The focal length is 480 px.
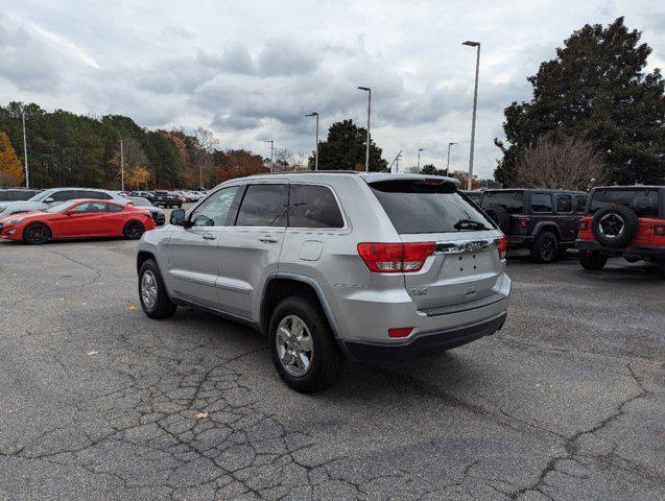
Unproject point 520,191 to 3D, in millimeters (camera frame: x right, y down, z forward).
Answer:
(4471, -1404, 11398)

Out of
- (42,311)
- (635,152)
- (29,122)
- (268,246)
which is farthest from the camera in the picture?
(29,122)

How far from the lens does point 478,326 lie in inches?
147

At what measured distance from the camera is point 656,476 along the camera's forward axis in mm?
2750

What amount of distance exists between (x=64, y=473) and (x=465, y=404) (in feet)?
8.84

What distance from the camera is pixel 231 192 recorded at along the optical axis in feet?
15.9

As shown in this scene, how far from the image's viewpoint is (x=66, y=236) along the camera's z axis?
1435cm

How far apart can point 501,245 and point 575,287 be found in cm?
529

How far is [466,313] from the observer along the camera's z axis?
12.0 feet

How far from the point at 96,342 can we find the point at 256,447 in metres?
2.83

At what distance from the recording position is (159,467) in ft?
9.11

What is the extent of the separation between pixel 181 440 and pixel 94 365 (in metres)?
1.74

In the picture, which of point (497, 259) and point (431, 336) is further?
point (497, 259)

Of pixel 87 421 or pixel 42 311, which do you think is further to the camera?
pixel 42 311

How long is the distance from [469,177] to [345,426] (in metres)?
20.7

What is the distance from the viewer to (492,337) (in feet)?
17.6

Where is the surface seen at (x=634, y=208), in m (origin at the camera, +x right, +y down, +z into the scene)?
(5.81, -0.81, 9.22)

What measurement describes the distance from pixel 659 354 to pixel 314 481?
419cm

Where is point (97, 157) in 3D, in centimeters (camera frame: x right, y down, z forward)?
(-3883, -1545, 7919)

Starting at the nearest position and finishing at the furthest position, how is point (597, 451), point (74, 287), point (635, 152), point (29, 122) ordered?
point (597, 451)
point (74, 287)
point (635, 152)
point (29, 122)

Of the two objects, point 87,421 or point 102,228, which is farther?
point 102,228

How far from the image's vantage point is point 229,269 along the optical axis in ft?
14.7

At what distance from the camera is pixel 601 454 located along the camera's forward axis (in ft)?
9.76
